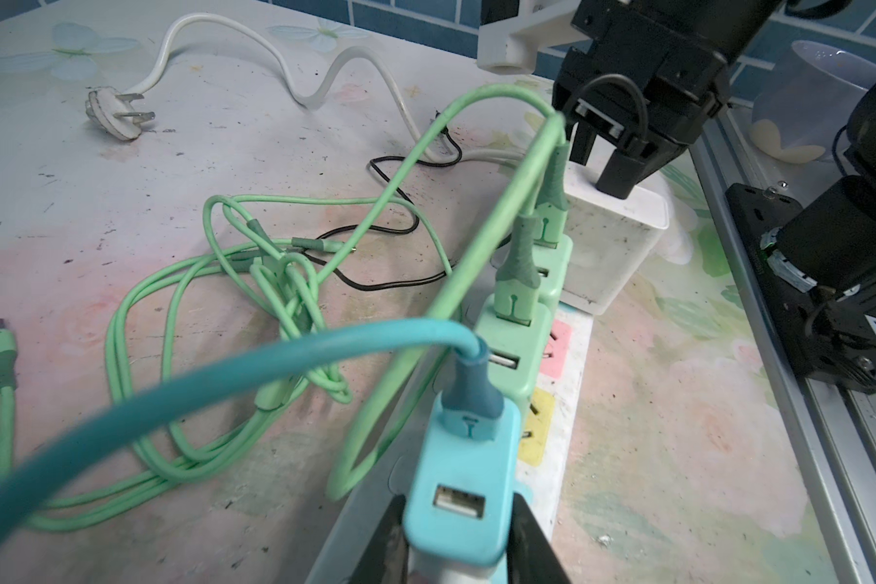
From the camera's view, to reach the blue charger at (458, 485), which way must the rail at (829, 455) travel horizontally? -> left
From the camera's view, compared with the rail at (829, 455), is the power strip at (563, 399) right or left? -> left
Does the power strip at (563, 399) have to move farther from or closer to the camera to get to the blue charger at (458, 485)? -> closer
